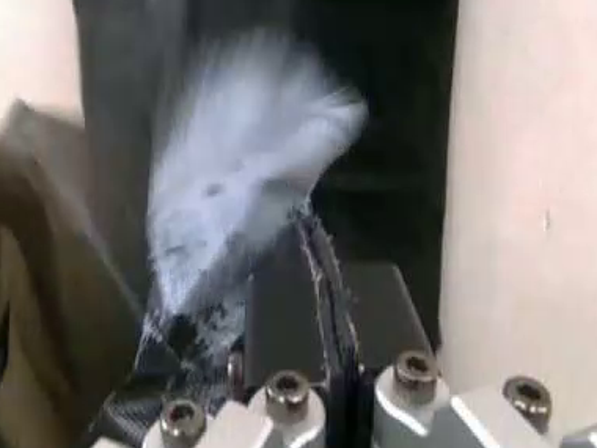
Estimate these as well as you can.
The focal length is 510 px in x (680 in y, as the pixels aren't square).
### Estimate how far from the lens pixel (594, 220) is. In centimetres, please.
36.3cm

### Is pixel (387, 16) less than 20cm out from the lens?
no

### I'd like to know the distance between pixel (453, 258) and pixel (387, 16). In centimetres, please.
15.4cm

